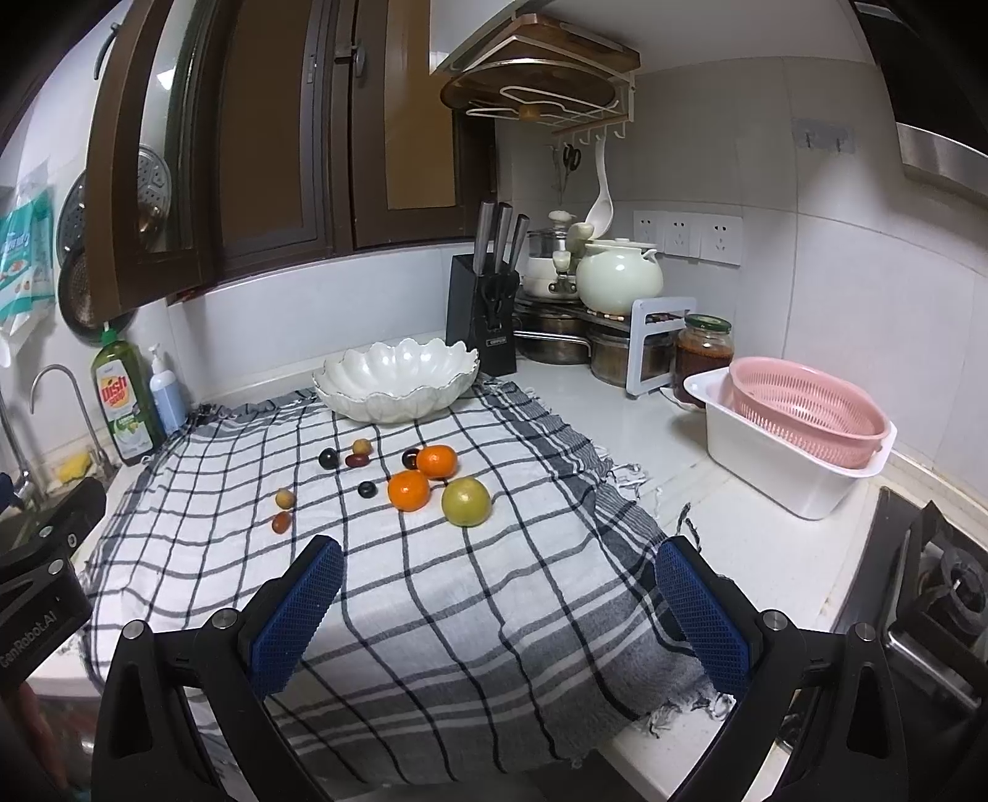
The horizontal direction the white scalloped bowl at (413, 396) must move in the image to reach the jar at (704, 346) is right.
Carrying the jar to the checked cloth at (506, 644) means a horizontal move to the left in the frame.
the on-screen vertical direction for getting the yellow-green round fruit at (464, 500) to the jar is up
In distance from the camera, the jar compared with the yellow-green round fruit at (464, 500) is farther.
